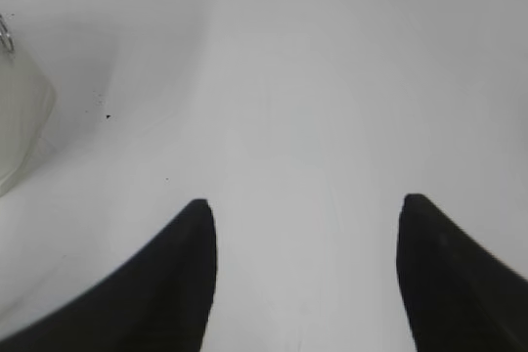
Does the bag at (19, 105) sit on the left-hand side of the gripper in this picture?

yep

Along the line the hand is pointing, how far ahead of the fingertips does the bag at (19, 105) lie (m)?

0.260

